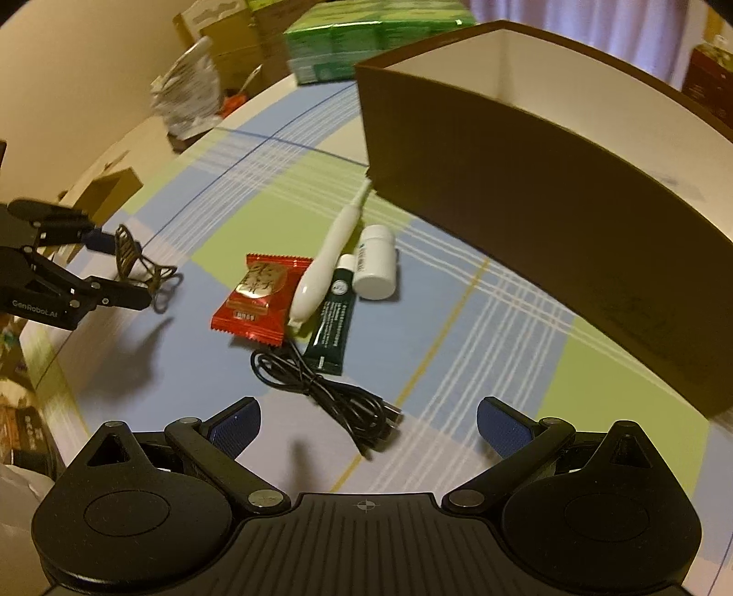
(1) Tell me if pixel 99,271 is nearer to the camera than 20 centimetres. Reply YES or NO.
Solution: NO
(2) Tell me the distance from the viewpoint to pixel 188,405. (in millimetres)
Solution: 204 millimetres
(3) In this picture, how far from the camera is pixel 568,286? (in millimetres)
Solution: 194 millimetres
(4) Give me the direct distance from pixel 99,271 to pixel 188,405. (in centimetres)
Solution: 22.0 centimetres
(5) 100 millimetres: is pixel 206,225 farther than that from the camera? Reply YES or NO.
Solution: YES
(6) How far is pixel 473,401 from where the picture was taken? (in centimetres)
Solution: 18.7 centimetres
